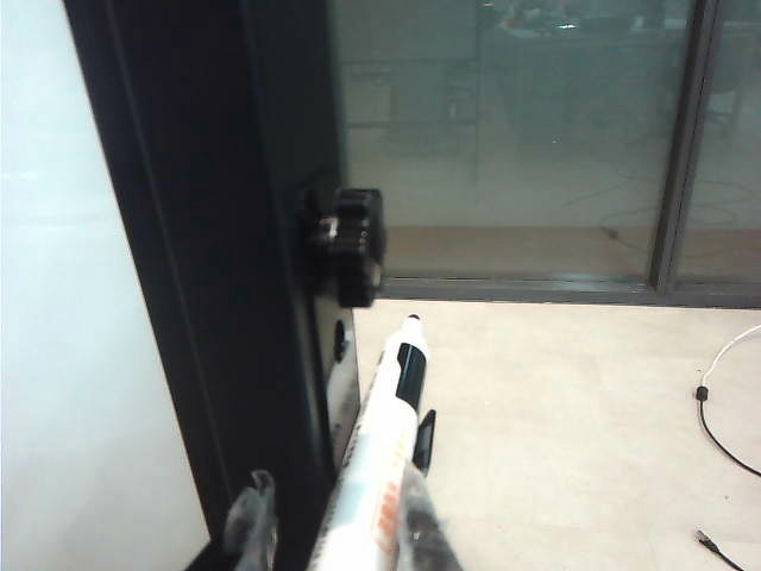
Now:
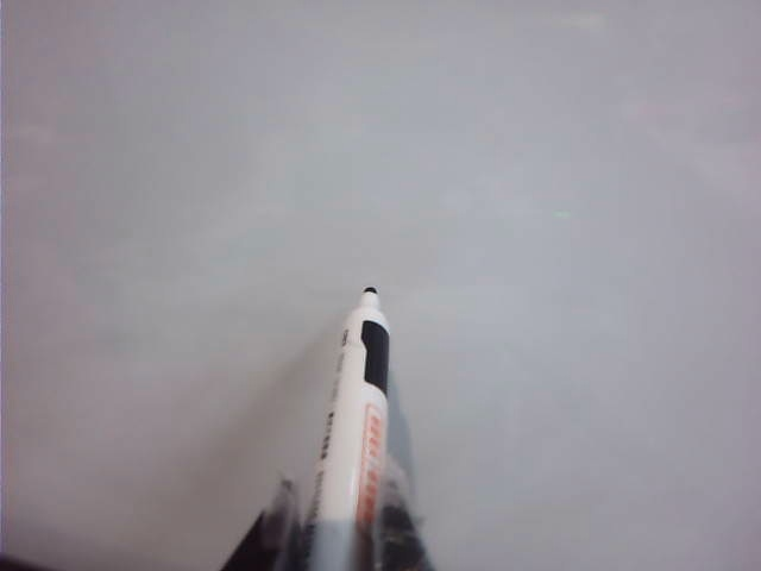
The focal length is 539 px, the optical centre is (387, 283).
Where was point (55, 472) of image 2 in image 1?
out of view
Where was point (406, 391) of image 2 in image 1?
out of view
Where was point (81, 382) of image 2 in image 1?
out of view
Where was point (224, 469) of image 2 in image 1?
out of view
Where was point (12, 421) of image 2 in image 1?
out of view
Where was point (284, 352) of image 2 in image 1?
out of view
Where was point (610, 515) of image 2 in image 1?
out of view
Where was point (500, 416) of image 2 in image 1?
out of view
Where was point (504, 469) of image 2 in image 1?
out of view
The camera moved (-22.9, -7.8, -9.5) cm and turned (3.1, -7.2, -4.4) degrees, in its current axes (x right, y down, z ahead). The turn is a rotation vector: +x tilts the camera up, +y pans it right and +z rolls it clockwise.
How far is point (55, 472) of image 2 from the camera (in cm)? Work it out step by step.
In image 1: out of view, so can't triangulate
Estimated depth ≈ 38.1 cm
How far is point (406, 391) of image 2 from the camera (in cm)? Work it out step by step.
In image 1: out of view, so can't triangulate
Estimated depth ≈ 26.2 cm
